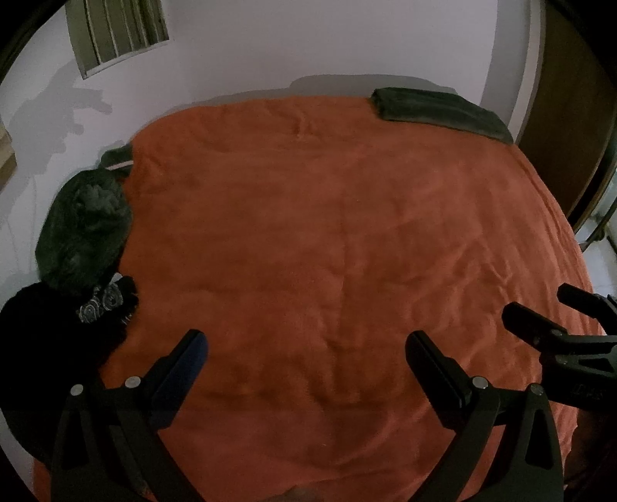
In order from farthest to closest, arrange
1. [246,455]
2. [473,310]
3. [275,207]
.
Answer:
1. [275,207]
2. [473,310]
3. [246,455]

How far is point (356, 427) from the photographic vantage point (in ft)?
0.792

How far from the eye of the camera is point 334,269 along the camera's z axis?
36.2 cm

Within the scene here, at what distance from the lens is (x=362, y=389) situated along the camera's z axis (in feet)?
0.884

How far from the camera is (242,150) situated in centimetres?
54.3

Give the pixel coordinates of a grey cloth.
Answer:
(440, 110)

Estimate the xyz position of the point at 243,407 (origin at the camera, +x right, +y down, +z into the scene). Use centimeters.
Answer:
(-8.5, 19.5, 26.2)

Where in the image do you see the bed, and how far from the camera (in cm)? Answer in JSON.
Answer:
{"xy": [328, 239], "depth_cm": 39.1}

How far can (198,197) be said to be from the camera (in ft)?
1.517

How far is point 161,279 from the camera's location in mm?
364

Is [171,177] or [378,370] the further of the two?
[171,177]

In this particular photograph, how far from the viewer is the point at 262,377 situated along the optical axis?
0.284 meters

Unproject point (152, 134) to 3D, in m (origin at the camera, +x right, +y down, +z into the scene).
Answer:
(-0.520, -0.423, 0.588)

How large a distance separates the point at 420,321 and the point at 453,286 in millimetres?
91

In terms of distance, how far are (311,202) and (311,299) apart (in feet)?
0.621

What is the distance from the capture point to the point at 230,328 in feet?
1.045

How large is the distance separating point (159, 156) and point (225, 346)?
0.602 meters

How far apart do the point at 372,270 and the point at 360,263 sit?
0.022 metres

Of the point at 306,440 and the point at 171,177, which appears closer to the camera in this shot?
the point at 306,440
